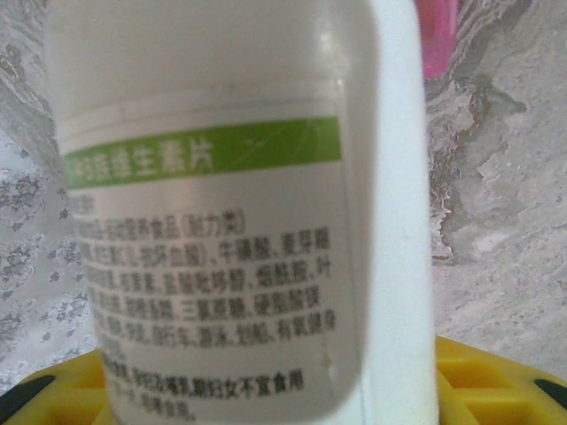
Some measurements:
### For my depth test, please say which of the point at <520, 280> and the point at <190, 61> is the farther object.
The point at <520, 280>.

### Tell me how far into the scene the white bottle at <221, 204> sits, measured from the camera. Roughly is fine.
4 centimeters.

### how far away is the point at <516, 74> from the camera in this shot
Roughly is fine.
10 centimeters.

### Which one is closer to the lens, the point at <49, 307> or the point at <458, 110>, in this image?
The point at <458, 110>.

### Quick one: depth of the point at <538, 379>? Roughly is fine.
6 centimeters.

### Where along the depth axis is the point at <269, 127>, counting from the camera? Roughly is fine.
4 centimeters.

